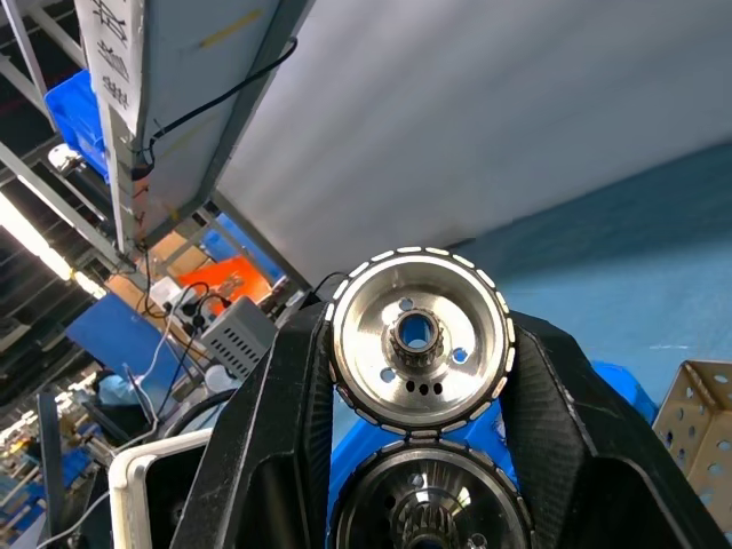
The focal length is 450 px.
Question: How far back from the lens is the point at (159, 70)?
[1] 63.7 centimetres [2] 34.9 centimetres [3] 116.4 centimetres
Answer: [2]

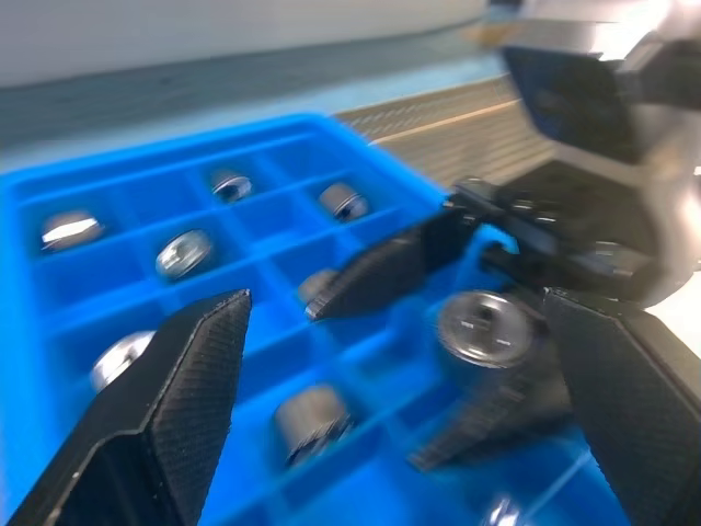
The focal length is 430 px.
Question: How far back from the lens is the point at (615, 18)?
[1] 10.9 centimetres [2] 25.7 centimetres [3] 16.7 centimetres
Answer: [1]

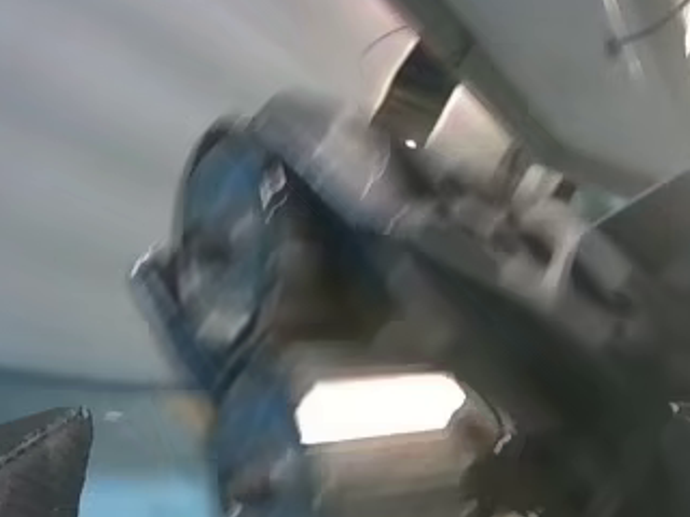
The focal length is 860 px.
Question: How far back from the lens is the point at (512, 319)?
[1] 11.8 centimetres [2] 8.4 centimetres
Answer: [1]

